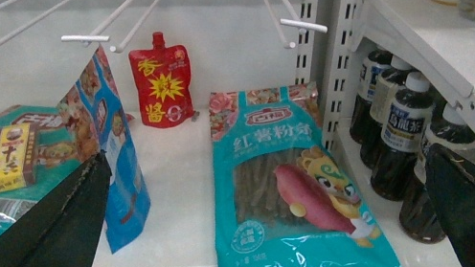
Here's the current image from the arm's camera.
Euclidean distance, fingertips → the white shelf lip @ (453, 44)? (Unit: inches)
15.7 in.

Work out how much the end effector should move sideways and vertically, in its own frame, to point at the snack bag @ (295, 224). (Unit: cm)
7.1 cm to the right; 30.7 cm down.

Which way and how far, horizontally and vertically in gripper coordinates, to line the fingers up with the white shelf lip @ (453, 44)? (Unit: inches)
9.3 in to the right; 4.1 in down.

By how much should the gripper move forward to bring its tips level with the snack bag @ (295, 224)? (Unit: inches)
9.2 in.

